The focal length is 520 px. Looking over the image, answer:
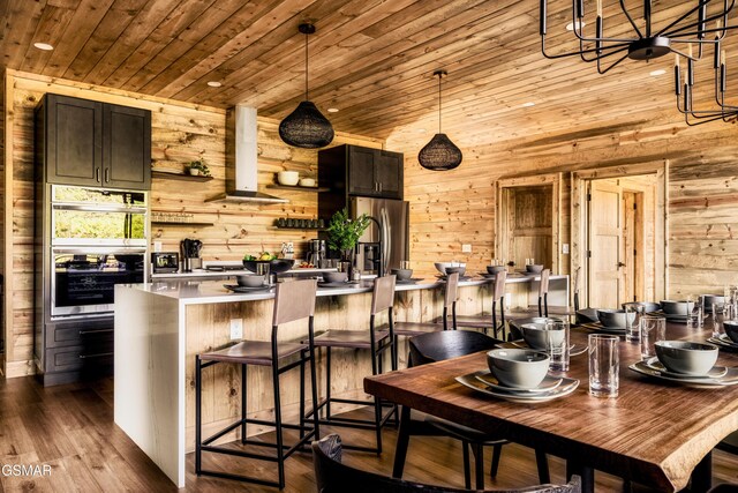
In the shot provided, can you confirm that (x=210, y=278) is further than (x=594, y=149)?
No

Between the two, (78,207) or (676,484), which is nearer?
(676,484)

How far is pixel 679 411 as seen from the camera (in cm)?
116

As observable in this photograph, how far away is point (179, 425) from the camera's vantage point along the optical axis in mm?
2438

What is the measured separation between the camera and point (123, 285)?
10.4ft

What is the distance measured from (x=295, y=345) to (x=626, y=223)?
639 centimetres

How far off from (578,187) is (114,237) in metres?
5.09

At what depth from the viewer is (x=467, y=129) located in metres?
6.64

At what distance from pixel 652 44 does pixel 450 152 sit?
3265 mm

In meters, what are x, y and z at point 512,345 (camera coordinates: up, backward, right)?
(-0.37, -1.92, 0.53)

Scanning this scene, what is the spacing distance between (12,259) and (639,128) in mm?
6411

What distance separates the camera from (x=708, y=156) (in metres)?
5.21

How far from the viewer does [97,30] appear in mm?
3760

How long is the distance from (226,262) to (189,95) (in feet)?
6.04

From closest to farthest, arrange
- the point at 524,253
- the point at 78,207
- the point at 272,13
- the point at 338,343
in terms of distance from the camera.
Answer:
the point at 338,343 < the point at 272,13 < the point at 78,207 < the point at 524,253

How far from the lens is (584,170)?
6.15 m

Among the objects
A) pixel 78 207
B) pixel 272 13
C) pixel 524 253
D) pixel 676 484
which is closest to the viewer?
pixel 676 484

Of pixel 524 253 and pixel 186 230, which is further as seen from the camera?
pixel 524 253

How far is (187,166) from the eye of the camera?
5.64m

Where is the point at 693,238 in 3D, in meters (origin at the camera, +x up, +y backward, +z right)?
(0.08, -5.36, 3.38)

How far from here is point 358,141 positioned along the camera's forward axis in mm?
7250

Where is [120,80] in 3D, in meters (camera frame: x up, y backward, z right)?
(1.56, -4.85, -2.34)

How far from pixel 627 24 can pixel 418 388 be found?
331 centimetres
